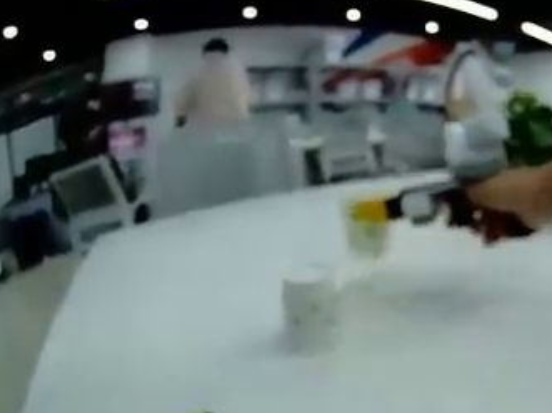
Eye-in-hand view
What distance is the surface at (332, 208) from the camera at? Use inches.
35.8 inches
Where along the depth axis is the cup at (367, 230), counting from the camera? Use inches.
16.0 inches
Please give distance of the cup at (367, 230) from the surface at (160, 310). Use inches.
12.8 inches
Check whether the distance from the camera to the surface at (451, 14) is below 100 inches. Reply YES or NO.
NO
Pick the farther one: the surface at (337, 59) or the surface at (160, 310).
the surface at (337, 59)
